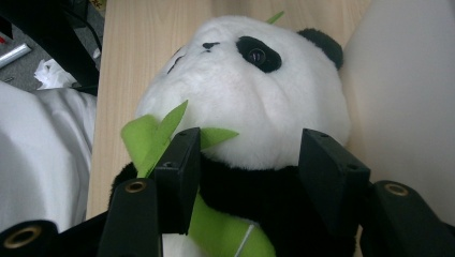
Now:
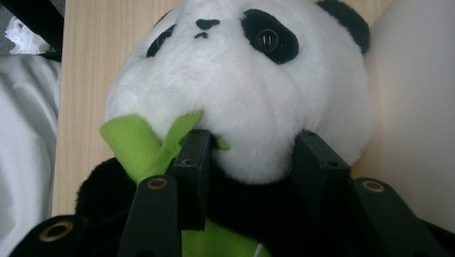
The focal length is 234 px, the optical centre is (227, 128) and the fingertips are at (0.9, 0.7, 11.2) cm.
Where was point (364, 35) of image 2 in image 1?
[338, 54]
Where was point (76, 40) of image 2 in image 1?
[110, 73]
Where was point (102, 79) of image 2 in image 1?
[130, 103]
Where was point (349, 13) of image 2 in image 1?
[324, 38]
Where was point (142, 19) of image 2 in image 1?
[162, 54]
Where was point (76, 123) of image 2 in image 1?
[108, 139]
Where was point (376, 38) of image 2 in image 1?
[348, 55]
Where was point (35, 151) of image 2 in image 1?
[68, 166]
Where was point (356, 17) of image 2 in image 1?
[330, 41]
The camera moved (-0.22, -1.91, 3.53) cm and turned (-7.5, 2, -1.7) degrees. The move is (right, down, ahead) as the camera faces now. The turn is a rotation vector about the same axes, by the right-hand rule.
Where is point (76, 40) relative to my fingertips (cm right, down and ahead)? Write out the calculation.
Match in image 1: (110, 73)
Lens distortion: small
Without the rotation = (110, 73) rotated by (7.5, -2, 1.7) degrees = (97, 34)
Disparity in x = 97 − 76 = 21 px
Pixels from centre = 97 − 227 = -130 px
Depth = (focal length × move right − pixels from centre × move ahead) ÷ disparity = (234 × (-0.22) − (-130) × 3.53) ÷ 21 = (-51.48 − (-458.9)) ÷ 21 = 407.42 ÷ 21 = 19.4 cm
Right of the camera = (x − centre x) × depth ÷ focal length = (76 − 227) × 19.4 ÷ 234 = -12.5 cm
Down from the camera = (y − centre y) × depth ÷ focal length = (40 − 128) × 19.4 ÷ 234 = -7.3 cm
From the fingertips = (right, down, depth) − fingertips = (-12.5, -7.3, 19.4) − (0.9, 0.7, 11.2) = (-13.4, -8.0, 8.2) cm
Would closing now pinch that exact spot? no
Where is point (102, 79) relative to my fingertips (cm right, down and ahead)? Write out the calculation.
Match in image 1: (130, 103)
Lens distortion: small
Without the rotation = (130, 103) rotated by (7.5, -2, 1.7) degrees = (119, 68)
Disparity in x = 119 − 102 = 17 px
Pixels from centre = 119 − 227 = -108 px
Depth = (focal length × move right − pixels from centre × move ahead) ÷ disparity = (234 × (-0.22) − (-108) × 3.53) ÷ 17 = (-51.48 − (-381.24)) ÷ 17 = 329.76 ÷ 17 = 19.4 cm
Right of the camera = (x − centre x) × depth ÷ focal length = (102 − 227) × 19.4 ÷ 234 = -10.4 cm
Down from the camera = (y − centre y) × depth ÷ focal length = (79 − 128) × 19.4 ÷ 234 = -4.1 cm
From the fingertips = (right, down, depth) − fingertips = (-10.4, -4.1, 19.4) − (0.9, 0.7, 11.2) = (-11.3, -4.8, 8.2) cm
Would closing now pinch that exact spot? no
